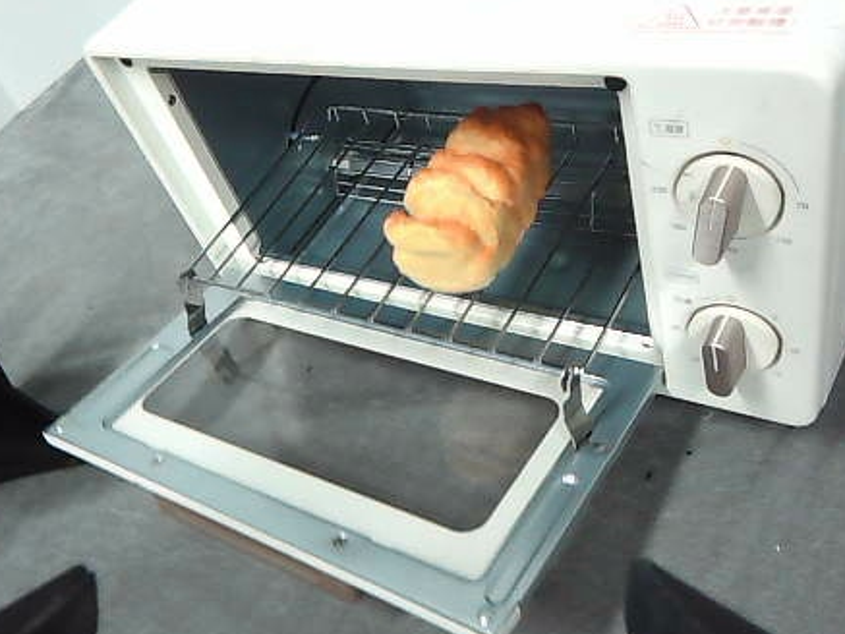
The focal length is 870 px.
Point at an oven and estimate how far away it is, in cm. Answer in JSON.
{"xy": [410, 437], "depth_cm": 48.2}
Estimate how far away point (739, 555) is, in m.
0.380
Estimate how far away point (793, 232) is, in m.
0.303
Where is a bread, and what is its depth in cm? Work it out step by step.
Pixel: (470, 205)
Endpoints: (429, 162), (526, 226)
Apparent span = sqrt((526 - 429)^2 + (226 - 162)^2) = 116 px
Physical span ≈ 5.6 cm
Depth = focal length * physical span / apparent span = 870 * 5.6 / 116 = 42.0 cm
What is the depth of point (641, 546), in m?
0.398
